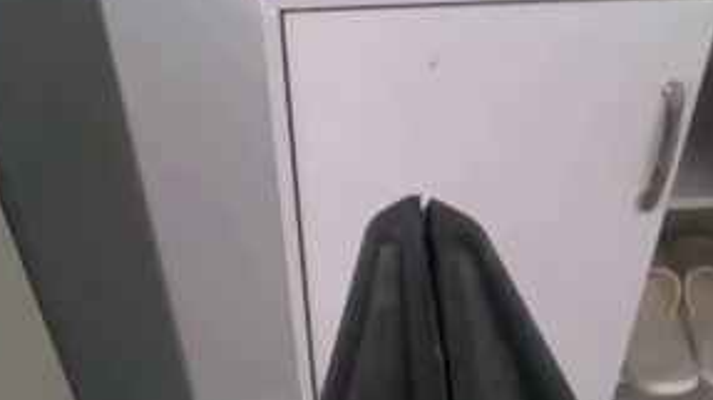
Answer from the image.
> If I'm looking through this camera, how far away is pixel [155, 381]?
Seen from the camera, pixel [155, 381] lies at a depth of 33.2 in.
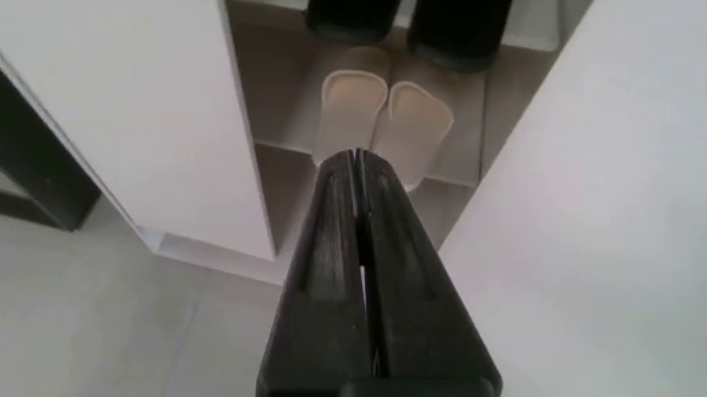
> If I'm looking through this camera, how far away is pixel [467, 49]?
Seen from the camera, pixel [467, 49] lies at a depth of 14.8 in.
